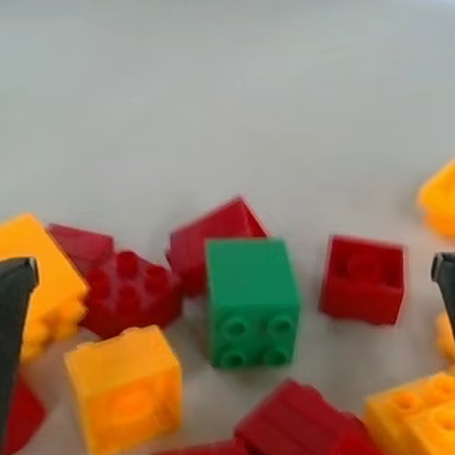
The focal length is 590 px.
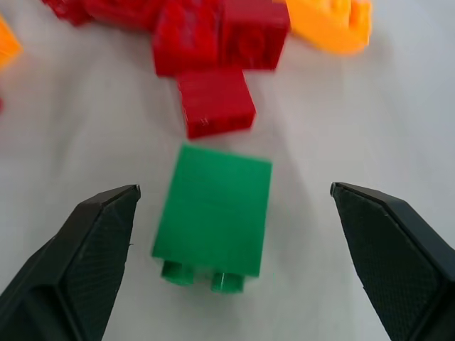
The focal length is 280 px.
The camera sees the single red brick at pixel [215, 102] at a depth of 5.5 inches.
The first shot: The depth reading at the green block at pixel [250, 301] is 8.0 inches.
